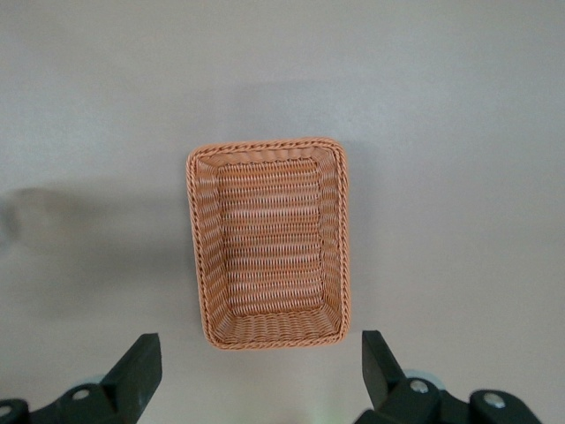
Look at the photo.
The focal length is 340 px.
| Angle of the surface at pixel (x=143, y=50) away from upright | 90° |
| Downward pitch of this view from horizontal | 80° |
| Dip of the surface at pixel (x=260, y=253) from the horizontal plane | 1° |
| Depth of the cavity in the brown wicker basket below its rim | 6.1 cm |
